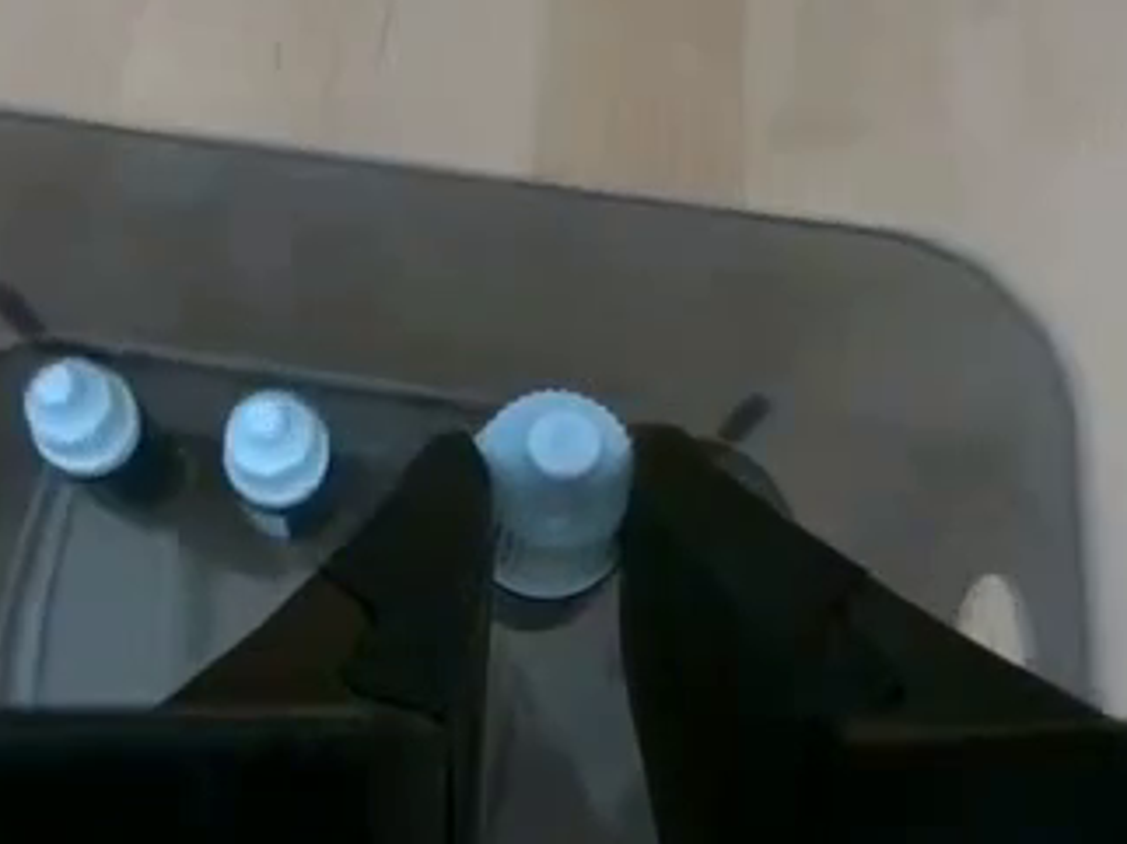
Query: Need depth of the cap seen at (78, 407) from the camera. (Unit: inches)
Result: 7.5 inches
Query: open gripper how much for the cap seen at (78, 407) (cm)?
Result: 1.8 centimetres
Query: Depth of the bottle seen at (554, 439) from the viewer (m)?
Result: 0.099 metres
